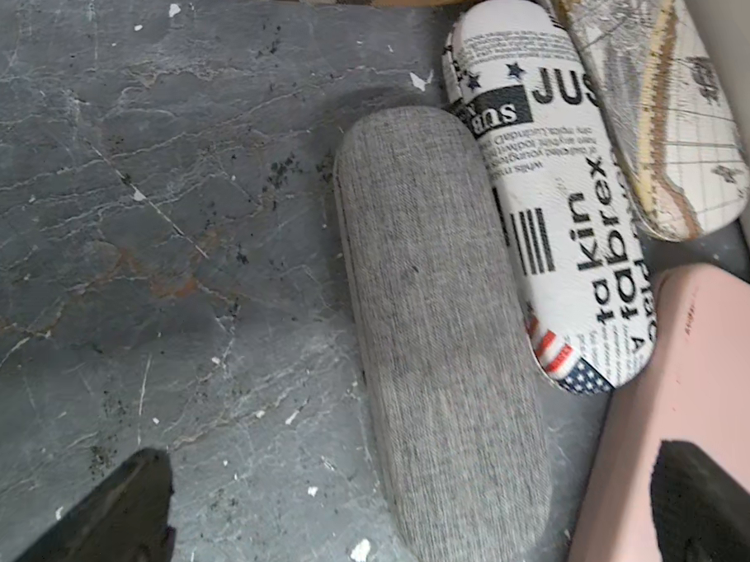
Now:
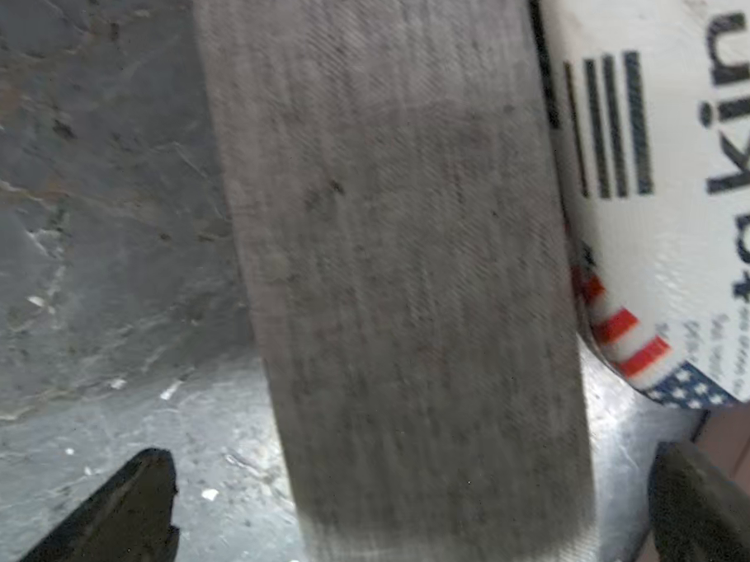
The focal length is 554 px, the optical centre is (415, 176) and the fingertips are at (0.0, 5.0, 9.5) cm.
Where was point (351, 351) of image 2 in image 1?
[423, 350]
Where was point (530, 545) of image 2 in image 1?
[516, 462]
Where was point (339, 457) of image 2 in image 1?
[417, 411]
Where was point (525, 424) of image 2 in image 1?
[509, 389]
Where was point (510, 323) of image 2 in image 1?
[497, 335]
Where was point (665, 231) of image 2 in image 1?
[562, 289]
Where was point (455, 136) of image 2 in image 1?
[466, 245]
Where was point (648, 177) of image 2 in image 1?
[552, 263]
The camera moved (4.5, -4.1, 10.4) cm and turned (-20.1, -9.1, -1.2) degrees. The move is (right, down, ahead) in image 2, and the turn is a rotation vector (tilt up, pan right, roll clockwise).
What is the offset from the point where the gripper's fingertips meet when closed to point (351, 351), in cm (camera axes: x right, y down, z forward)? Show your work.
Same point in image 1: (423, 350)
Lens distortion: small
Without the rotation = (423, 350) rotated by (20.1, 9.1, 1.2) degrees = (509, 152)
Disparity in y = 152 - 351 = -199 px
Pixels from centre = 152 - 176 = -24 px
Depth = (focal length · move down - pixels from centre · move ahead) / disparity = (554 · (-4.1) - (-24) · 10.4) / (-199) = (-2271.4 - (-249.6)) / (-199) = -2021.8 / (-199) = 10.2 cm
Right of the camera ≈ -1.2 cm
Down from the camera ≈ 3.0 cm
Offset = (right, down, depth) - fingertips = (-1.2, 3.0, 10.2) - (0.0, 5.0, 9.5) = (-1.2, -2.0, 0.7) cm
Would the fingertips close on that exact spot? no
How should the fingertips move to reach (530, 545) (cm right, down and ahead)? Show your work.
Same point in image 1: (516, 462)
Lens distortion: small
Without the rotation = (516, 462) rotated by (20.1, 9.1, 1.2) degrees = (591, 255)
Disparity in y = 255 - 545 = -290 px
Pixels from centre = 255 - 176 = 79 px
Depth = (focal length · move down - pixels from centre · move ahead) / disparity = (554 · (-4.1) - 79 · 10.4) / (-290) = (-2271.4 - 821.6) / (-290) = -3093 / (-290) = 10.7 cm
Right of the camera ≈ 2.2 cm
Down from the camera ≈ 6.7 cm
Offset = (right, down, depth) - fingertips = (2.2, 6.7, 10.7) - (0.0, 5.0, 9.5) = (2.2, 1.7, 1.2) cm
Would the fingertips close on that exact spot? no
